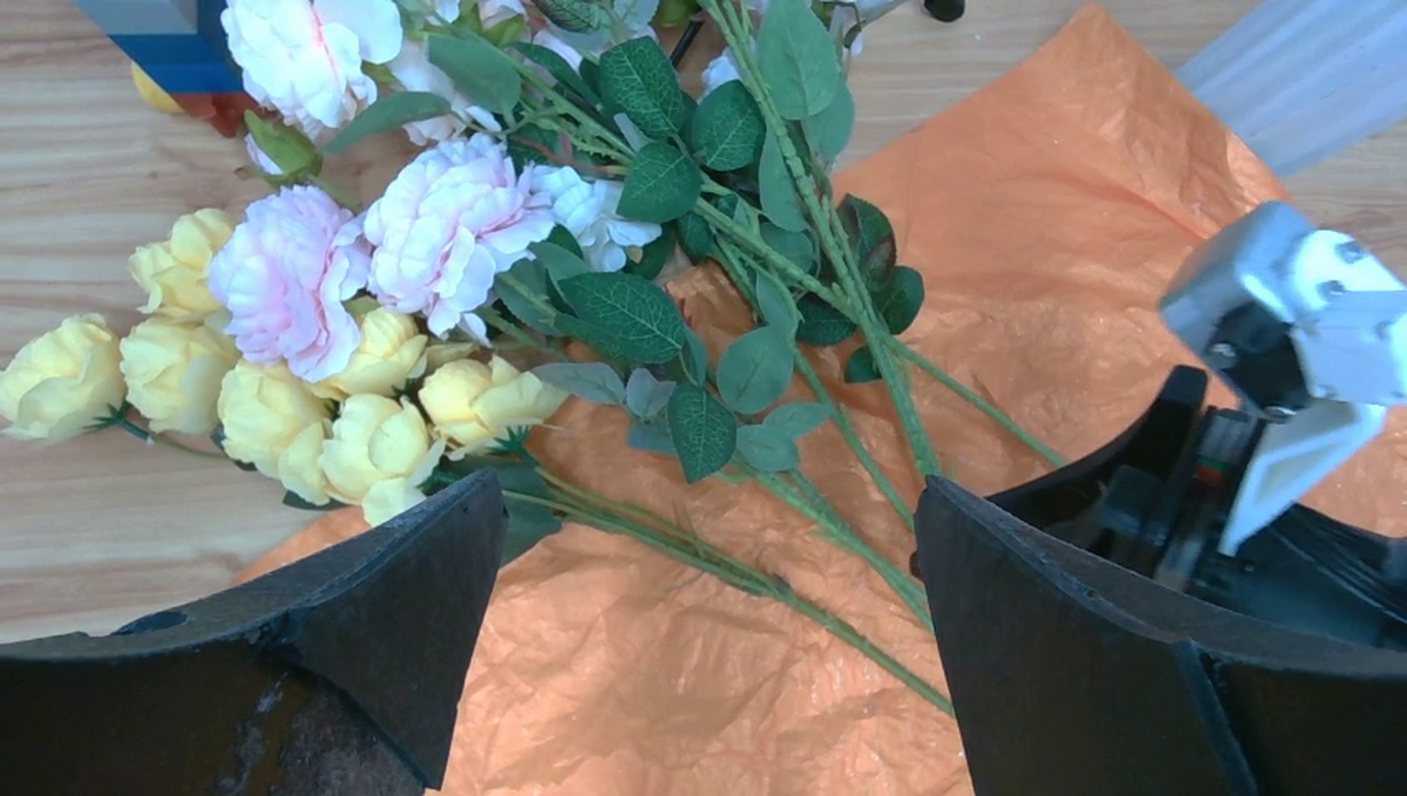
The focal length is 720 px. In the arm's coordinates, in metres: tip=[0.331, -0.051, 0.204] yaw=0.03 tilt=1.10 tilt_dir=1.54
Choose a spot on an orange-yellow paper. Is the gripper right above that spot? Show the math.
Orange-yellow paper: pixel (657, 687)
Where the gripper would land: (662, 523)
Offset right in the image: about 0.000 m
Offset up in the image: about -0.074 m
Image right, in the arm's axes = (cos(yaw), sin(yaw)) = (cos(0.03), sin(0.03)) = (1.000, 0.030)
Image up, in the arm's axes = (-sin(yaw), cos(yaw)) = (-0.030, 1.000)
Move = offset right * image right + offset up * image up = 0.000 * (1.000, 0.030) + (-0.074) * (-0.030, 1.000) = (0.002, -0.074) m
Target = tip + move = (0.331, -0.051) + (0.002, -0.074) = (0.333, -0.125) m
Distance to move = sqrt(0.002^2 + (-0.074)^2) = 0.074 m
Lined up (within 0.02 m)? 0.074 >= 0.02, so no
